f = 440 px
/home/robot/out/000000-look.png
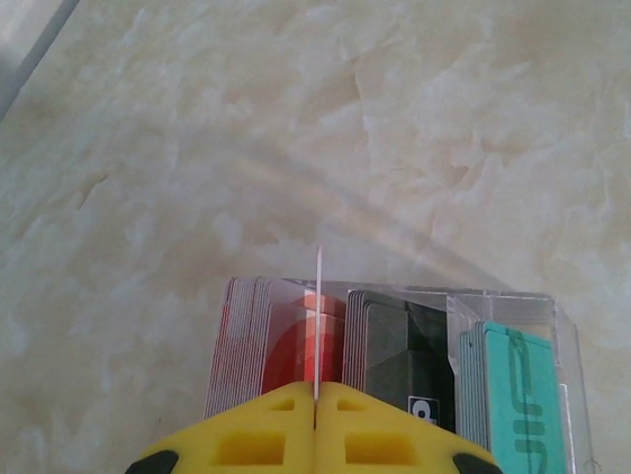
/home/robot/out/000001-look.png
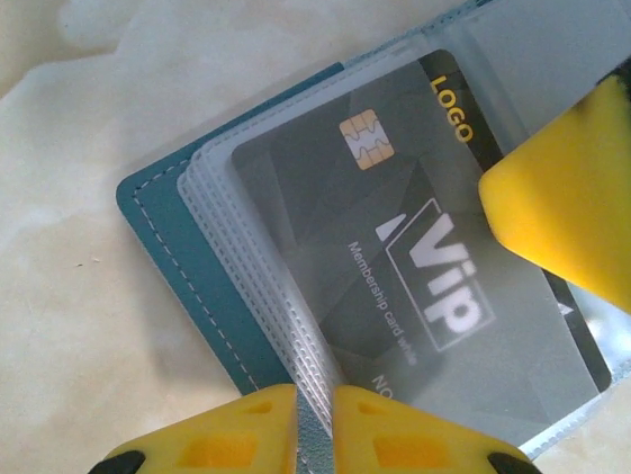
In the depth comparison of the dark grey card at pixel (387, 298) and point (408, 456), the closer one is point (408, 456).
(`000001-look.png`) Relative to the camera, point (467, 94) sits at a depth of 10.2 cm.
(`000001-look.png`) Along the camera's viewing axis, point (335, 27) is 11.5 cm out.
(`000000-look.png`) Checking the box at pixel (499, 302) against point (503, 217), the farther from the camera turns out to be point (503, 217).
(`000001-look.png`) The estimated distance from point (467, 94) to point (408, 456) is 7.8 cm.
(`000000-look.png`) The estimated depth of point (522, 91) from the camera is 22.9 cm.
